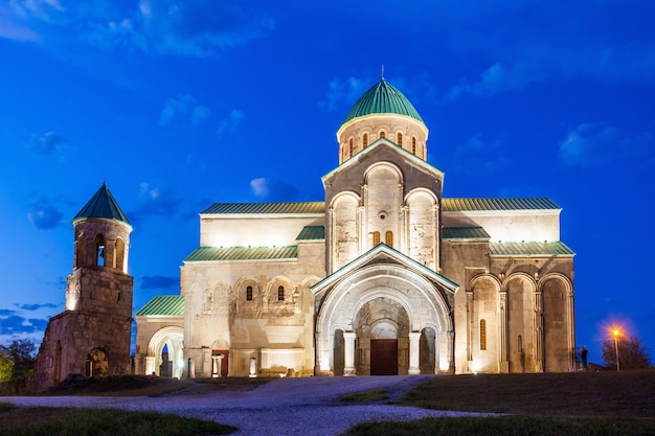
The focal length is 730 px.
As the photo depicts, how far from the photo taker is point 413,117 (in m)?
45.0

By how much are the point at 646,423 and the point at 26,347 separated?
61.9 metres

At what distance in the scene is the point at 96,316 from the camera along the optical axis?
3741cm

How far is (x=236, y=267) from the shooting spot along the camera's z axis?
136ft

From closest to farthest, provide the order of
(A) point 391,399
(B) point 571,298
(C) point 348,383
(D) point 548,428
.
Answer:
(D) point 548,428, (A) point 391,399, (C) point 348,383, (B) point 571,298

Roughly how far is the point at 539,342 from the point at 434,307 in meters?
7.91

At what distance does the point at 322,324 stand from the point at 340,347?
9.94 feet

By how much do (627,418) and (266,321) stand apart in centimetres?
2530

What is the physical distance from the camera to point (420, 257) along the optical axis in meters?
38.9

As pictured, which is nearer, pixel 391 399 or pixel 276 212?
pixel 391 399

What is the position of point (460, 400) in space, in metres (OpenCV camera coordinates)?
(4.18, 5.73, 22.88)

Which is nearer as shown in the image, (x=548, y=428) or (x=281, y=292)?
(x=548, y=428)

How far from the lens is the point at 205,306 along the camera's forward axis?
134 feet

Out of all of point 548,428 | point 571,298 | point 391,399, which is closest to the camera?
point 548,428

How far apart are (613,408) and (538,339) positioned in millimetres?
19108

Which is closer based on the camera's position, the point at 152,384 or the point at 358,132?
the point at 152,384

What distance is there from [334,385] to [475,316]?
13.4 m

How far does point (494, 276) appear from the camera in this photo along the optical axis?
3934 cm

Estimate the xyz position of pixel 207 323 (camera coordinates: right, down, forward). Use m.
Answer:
(-6.67, 5.88, 40.69)

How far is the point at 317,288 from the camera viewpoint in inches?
1368

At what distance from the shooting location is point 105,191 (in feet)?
133

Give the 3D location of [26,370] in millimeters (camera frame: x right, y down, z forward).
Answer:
(-24231, 12305, 58875)

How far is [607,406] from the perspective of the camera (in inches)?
789
